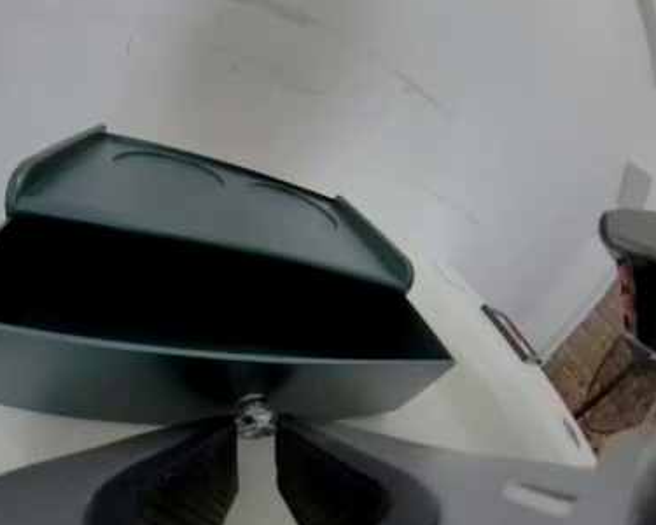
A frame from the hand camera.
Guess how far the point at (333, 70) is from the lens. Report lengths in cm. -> 39.5 cm
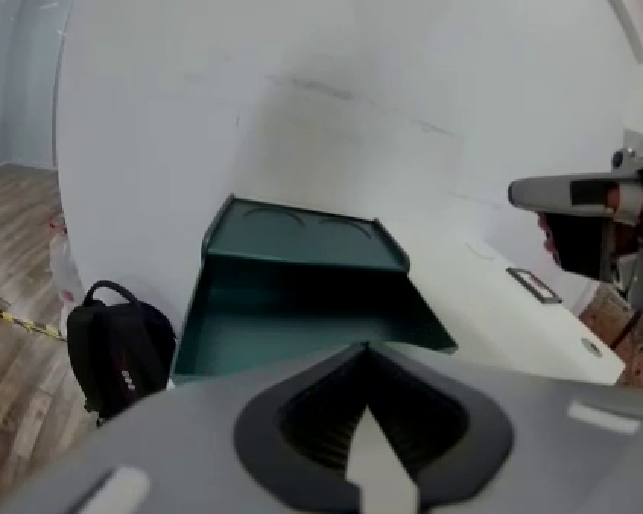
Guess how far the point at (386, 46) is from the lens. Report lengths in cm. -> 37.5 cm
